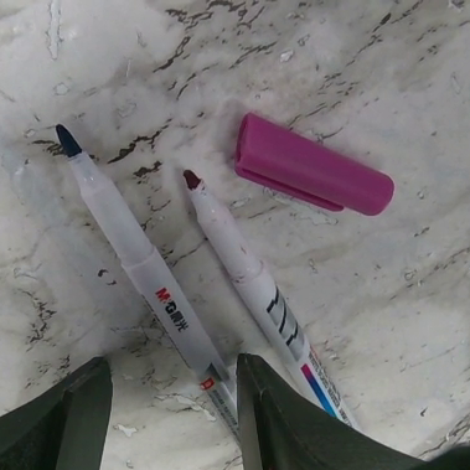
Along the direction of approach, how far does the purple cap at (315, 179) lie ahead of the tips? 1.3 cm
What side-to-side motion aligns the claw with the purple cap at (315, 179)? 3.5 cm to the right
